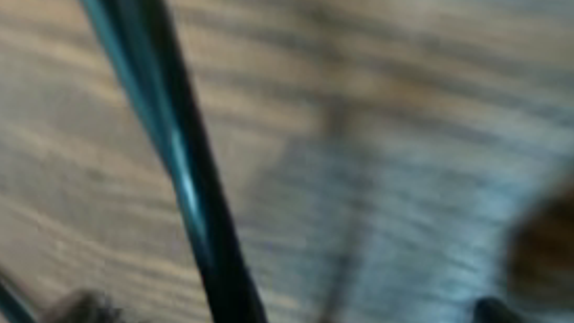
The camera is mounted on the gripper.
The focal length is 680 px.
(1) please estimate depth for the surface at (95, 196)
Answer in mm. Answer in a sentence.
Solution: Measured from the camera, the surface at (95, 196) is 145 mm away.
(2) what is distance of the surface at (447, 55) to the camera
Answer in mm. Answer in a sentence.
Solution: Measured from the camera, the surface at (447, 55) is 89 mm away.
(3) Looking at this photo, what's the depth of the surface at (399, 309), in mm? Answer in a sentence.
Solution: Relative to the camera, the surface at (399, 309) sits at a depth of 116 mm.
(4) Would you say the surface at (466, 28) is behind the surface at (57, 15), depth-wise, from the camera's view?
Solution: no
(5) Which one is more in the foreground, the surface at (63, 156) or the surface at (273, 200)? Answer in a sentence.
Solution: When the surface at (63, 156) and the surface at (273, 200) are compared by distance to the camera, the closer is the surface at (273, 200).
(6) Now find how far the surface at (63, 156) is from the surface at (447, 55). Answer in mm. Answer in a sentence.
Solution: From the surface at (447, 55) to the surface at (63, 156) it is 89 mm.
